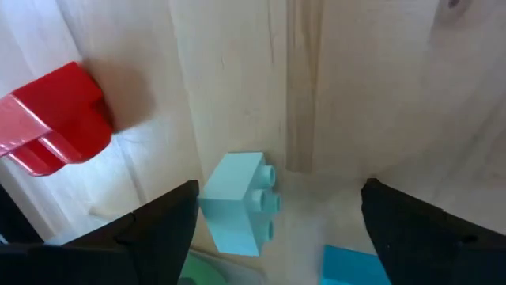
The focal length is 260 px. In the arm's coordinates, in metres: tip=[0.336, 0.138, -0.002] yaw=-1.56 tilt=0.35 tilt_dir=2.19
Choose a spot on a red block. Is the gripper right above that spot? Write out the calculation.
Red block: at (54, 119)
Spot straight below the gripper: (278, 189)
Gap right in the image ~ -0.090 m
Gap up in the image ~ 0.030 m
Image right, in the arm's axes = (cos(yaw), sin(yaw)) = (cos(-1.56), sin(-1.56)) = (0.011, -1.000)
Image up, in the arm's axes = (-sin(yaw), cos(yaw)) = (1.000, 0.011)
Move = gap right * image right + gap up * image up = -0.090 * (0.011, -1.000) + 0.030 * (1.000, 0.011) = (0.029, 0.090) m
Goal = tip + move = (0.336, 0.138) + (0.029, 0.090) = (0.365, 0.228) m
Length of the move = sqrt(0.029**2 + 0.090**2) = 0.095 m
Lined up (within 0.02 m)? 0.095 >= 0.02, so no
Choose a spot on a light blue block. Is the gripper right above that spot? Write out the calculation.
Light blue block: at (236, 201)
Spot straight below the gripper: (278, 189)
Gap right in the image ~ -0.011 m
Gap up in the image ~ 0.009 m (measured in the arm's xy plane; from this camera angle, the point appears below the landing spot)
Image right, in the arm's axes = (cos(yaw), sin(yaw)) = (cos(-1.56), sin(-1.56)) = (0.011, -1.000)
Image up, in the arm's axes = (-sin(yaw), cos(yaw)) = (1.000, 0.011)
Move = gap right * image right + gap up * image up = -0.011 * (0.011, -1.000) + 0.009 * (1.000, 0.011) = (0.009, 0.011) m
Goal = tip + move = (0.336, 0.138) + (0.009, 0.011) = (0.345, 0.149) m
Length of the move = sqrt(0.009**2 + 0.011**2) = 0.014 m
Lined up (within 0.02 m)? 0.014 < 0.02, so yes
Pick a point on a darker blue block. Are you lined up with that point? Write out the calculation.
Darker blue block: at (353, 265)
Spot straight below the gripper: (278, 189)
Gap right in the image ~ 0.039 m
Gap up in the image ~ -0.042 m
Image right, in the arm's axes = (cos(yaw), sin(yaw)) = (cos(-1.56), sin(-1.56)) = (0.011, -1.000)
Image up, in the arm's axes = (-sin(yaw), cos(yaw)) = (1.000, 0.011)
Move = gap right * image right + gap up * image up = 0.039 * (0.011, -1.000) + (-0.042) * (1.000, 0.011) = (-0.042, -0.039) m
Goal = tip + move = (0.336, 0.138) + (-0.042, -0.039) = (0.294, 0.099) m
Length of the move = sqrt((-0.042)**2 + (-0.039)**2) = 0.057 m
Lined up (within 0.02 m)? 0.057 >= 0.02, so no
